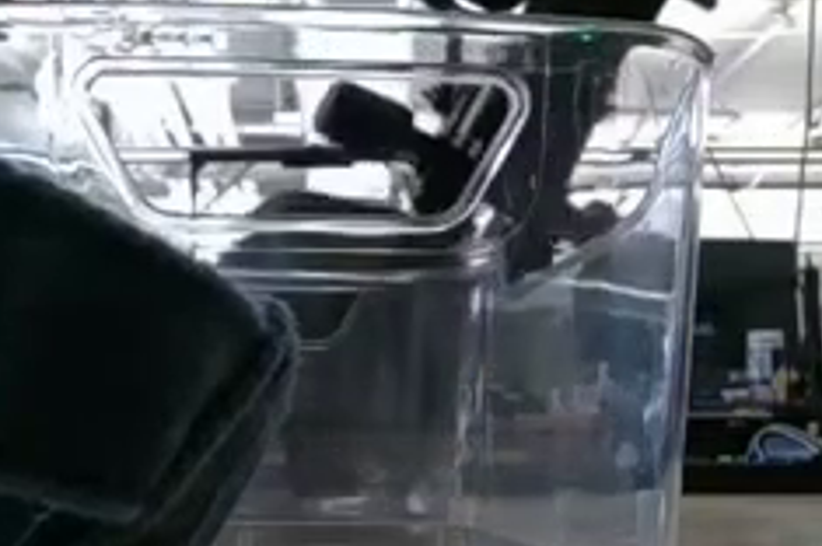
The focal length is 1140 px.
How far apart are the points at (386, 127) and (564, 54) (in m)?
0.09
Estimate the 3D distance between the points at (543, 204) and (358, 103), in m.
0.11
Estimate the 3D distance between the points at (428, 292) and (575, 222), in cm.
8.0
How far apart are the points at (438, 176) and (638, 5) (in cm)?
11.7
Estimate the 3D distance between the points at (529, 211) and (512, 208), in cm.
0.9
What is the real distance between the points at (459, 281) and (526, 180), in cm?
7.1
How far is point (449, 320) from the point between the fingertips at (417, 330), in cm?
2.0
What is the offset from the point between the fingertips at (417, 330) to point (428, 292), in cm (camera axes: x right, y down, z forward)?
0.3, -1.9, -2.3
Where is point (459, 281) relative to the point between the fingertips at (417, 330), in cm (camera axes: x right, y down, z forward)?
2.1, -2.5, -0.9
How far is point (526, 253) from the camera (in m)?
0.55
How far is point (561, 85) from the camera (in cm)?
52.1
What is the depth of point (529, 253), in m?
0.55
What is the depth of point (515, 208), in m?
0.56
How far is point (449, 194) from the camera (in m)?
0.54
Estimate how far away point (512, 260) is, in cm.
55.1
